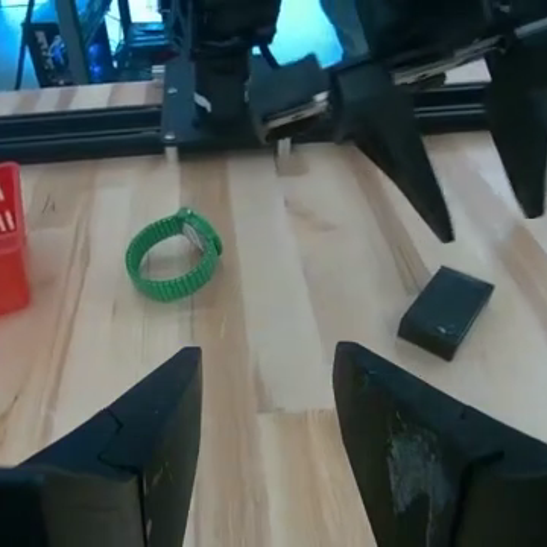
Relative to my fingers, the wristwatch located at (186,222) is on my left.
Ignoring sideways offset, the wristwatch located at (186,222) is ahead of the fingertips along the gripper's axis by 0.249 m.
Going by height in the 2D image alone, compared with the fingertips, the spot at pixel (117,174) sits higher.
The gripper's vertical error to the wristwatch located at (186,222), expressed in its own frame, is 0.028 m down.
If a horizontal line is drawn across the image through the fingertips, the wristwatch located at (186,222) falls above it.
